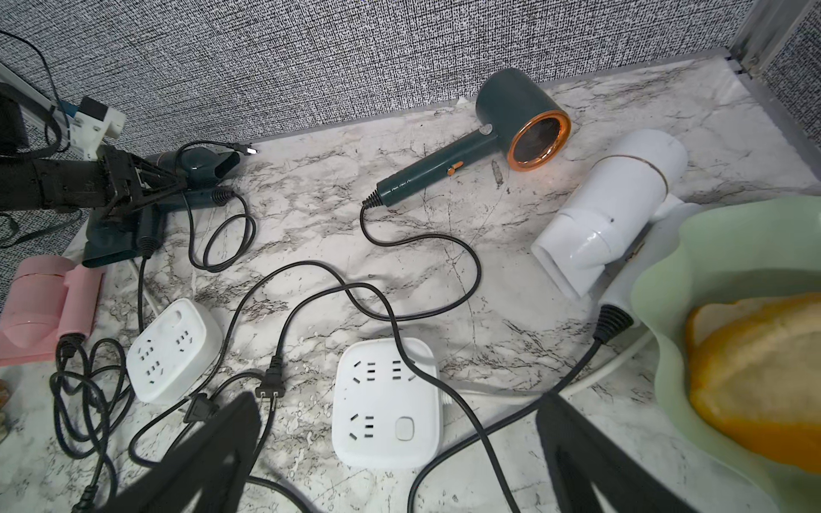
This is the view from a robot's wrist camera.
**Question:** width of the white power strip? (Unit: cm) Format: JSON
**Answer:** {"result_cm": 10.2}

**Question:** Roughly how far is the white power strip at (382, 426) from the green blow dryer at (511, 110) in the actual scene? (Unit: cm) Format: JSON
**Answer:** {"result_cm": 34.1}

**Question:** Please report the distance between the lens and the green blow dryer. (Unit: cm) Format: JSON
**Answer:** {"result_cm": 33.7}

